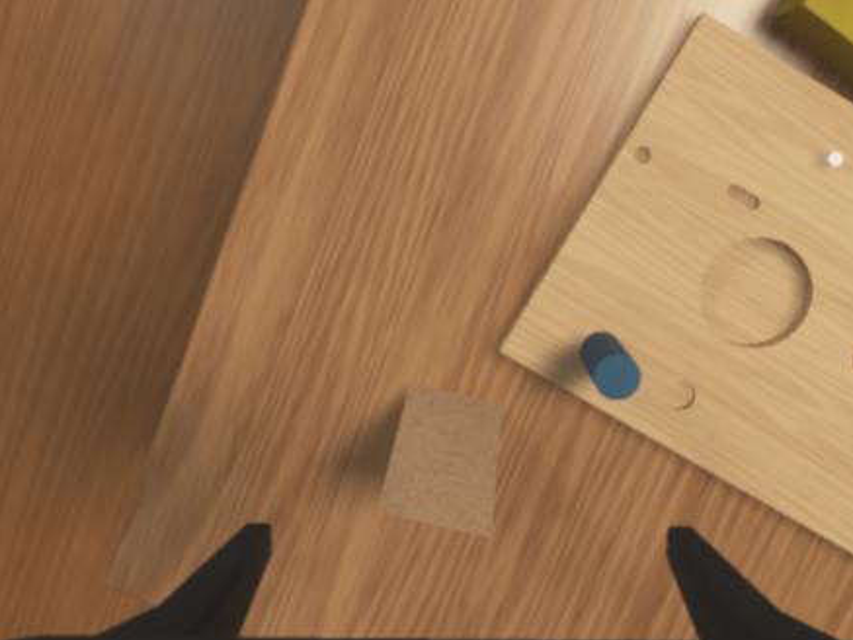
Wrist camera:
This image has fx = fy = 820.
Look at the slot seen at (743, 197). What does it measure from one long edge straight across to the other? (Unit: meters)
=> 0.006 m.
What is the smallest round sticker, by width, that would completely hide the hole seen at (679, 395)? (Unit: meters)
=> 0.014 m.
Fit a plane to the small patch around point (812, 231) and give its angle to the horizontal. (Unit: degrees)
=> 0°.
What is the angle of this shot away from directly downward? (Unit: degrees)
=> 12°.
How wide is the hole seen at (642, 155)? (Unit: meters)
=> 0.007 m.
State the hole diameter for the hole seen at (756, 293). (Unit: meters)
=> 0.049 m.
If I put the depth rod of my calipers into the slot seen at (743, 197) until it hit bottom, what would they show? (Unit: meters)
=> 0.004 m.
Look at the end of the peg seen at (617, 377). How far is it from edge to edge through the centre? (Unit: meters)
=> 0.018 m.
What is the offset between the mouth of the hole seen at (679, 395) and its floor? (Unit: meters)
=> 0.003 m.
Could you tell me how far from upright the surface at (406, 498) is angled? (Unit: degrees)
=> 19°.
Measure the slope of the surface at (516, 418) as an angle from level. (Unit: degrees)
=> 0°.
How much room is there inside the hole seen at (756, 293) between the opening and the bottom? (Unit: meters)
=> 0.009 m.
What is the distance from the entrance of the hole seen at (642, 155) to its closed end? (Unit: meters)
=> 0.004 m.
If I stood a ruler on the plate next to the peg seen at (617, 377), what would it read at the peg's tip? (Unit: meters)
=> 0.043 m.
